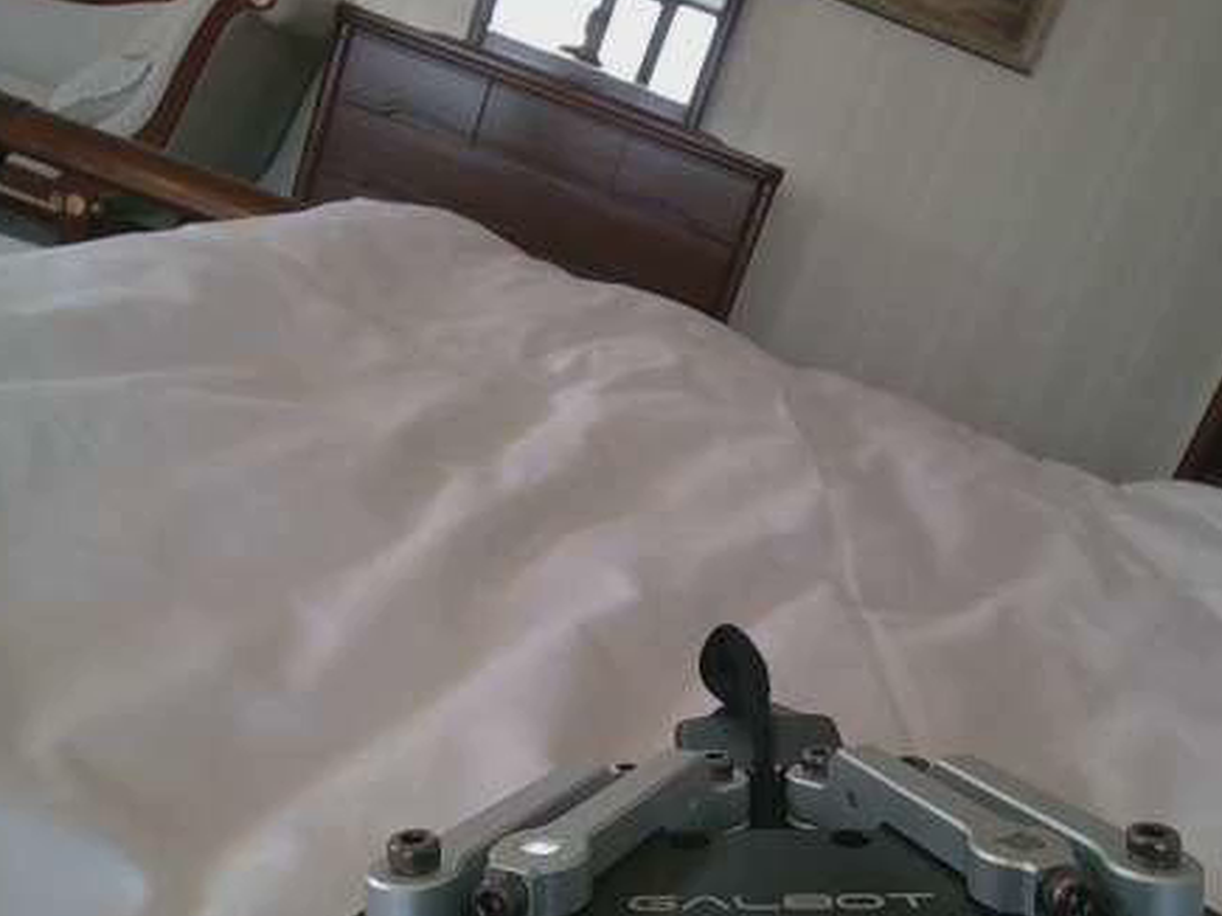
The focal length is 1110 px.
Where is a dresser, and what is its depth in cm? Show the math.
Position in the image: (622, 198)
Endpoints: (322, 101), (759, 225)
Apparent size = √((759 − 322)² + (225 − 101)²) = 454 px
True size ≈ 112.6 cm
Distance = focal length × true size ÷ apparent size = 1110 × 112.6 ÷ 454 = 275.3 cm
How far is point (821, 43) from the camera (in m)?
3.175
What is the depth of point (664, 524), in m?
0.549
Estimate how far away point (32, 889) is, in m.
0.216
